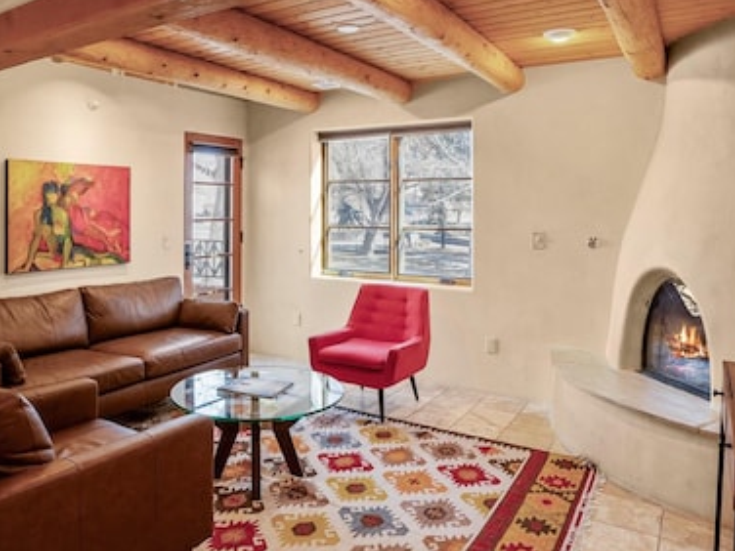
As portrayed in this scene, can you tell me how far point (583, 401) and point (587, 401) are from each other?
35mm

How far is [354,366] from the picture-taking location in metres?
4.05

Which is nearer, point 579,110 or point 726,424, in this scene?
point 726,424

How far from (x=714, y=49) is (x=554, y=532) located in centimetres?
259

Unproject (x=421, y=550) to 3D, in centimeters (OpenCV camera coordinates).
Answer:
(21, 114, 266)

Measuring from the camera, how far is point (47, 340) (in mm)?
3709

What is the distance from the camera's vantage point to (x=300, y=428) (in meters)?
3.92

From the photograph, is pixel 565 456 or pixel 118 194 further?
pixel 118 194

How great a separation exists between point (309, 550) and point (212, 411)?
2.52ft

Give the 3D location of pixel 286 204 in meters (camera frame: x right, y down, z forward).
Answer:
(-0.80, -0.70, 5.72)

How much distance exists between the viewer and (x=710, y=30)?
11.2 ft

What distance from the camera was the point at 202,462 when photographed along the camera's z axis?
7.39ft

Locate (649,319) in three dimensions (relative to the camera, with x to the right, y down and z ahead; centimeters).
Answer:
(172, 25, 398)

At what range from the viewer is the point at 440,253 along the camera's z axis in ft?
17.1

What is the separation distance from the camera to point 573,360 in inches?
166

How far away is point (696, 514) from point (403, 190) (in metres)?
3.14

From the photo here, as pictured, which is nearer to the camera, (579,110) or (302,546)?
(302,546)

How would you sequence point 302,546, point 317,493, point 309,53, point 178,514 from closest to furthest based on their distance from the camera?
point 178,514
point 302,546
point 317,493
point 309,53

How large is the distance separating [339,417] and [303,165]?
8.18ft

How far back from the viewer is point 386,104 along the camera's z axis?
5.16 metres

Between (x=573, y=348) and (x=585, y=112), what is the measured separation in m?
1.70

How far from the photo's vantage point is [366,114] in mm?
5251

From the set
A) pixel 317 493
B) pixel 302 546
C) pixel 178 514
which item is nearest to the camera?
pixel 178 514
